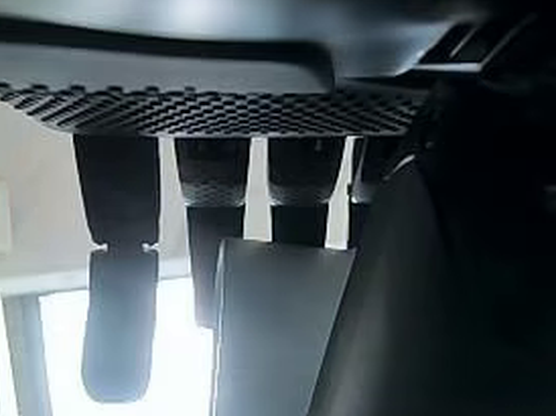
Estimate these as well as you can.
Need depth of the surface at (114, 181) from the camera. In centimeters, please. I'd say 14.5 centimeters.
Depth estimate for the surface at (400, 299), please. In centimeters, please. Its depth is about 6.7 centimeters.
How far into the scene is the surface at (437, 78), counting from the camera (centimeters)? Roughly 6.7 centimeters from the viewpoint.
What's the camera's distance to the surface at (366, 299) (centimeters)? I'd estimate 7.3 centimeters.
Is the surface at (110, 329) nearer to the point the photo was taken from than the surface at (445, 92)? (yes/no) No.
